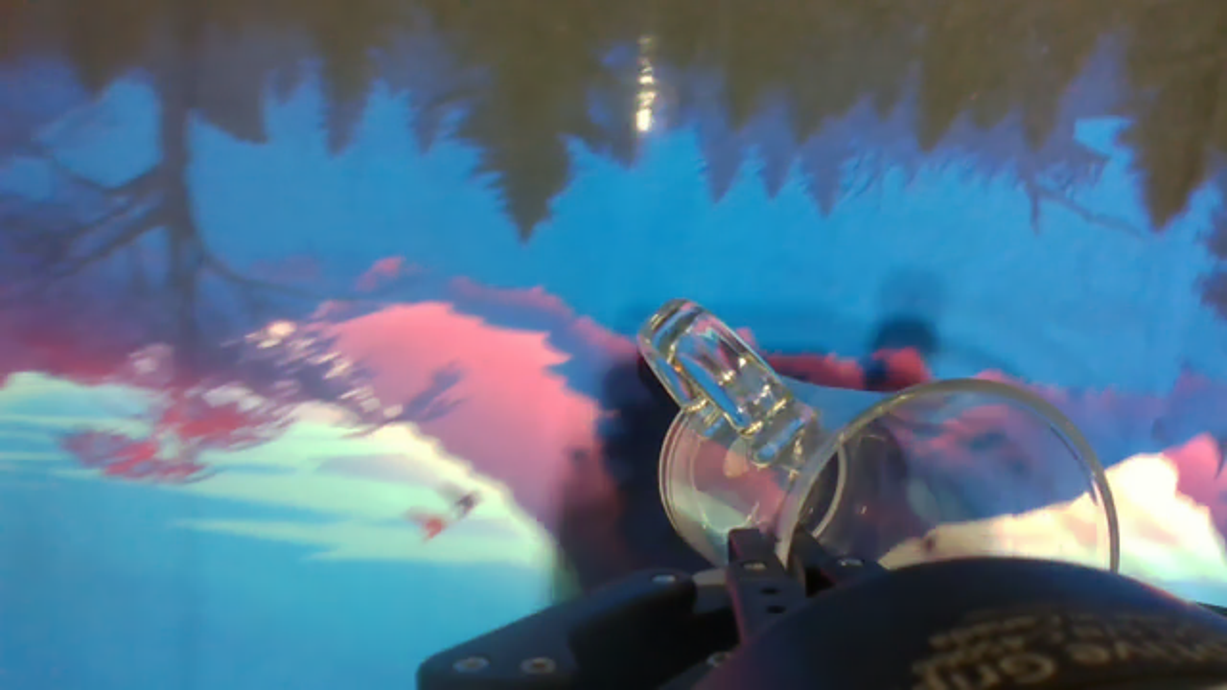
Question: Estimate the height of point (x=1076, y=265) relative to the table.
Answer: ~0.000 meters

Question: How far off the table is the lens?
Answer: ~0.390 meters

